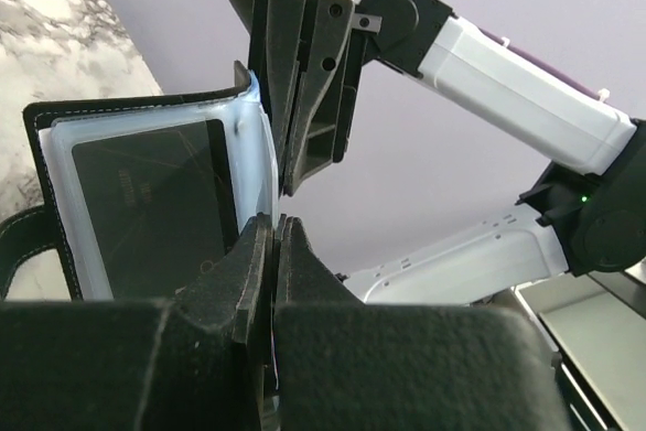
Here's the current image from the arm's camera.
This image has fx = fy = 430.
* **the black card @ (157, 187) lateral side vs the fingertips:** left
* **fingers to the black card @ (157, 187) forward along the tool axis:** 2.1 centimetres
